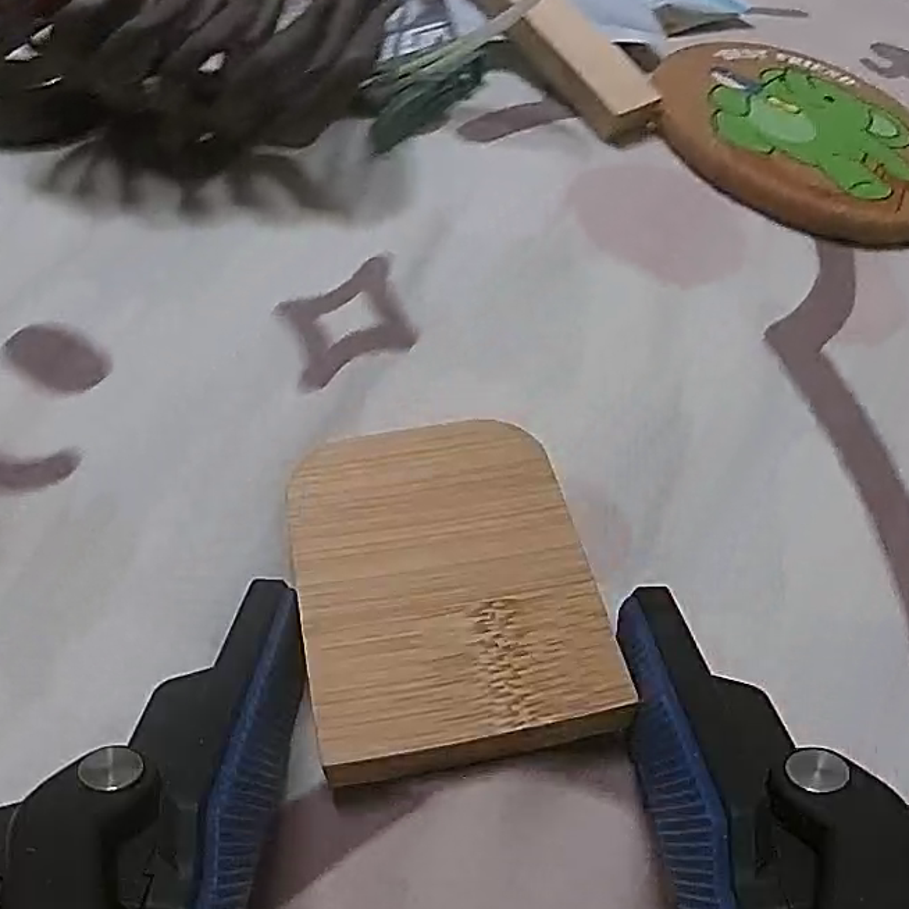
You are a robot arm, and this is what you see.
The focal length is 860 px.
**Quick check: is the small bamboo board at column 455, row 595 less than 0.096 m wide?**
Yep.

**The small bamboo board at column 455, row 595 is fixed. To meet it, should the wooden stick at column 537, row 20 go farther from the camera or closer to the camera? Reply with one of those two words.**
Closer.

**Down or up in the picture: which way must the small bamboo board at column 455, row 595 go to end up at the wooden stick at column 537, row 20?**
Up.

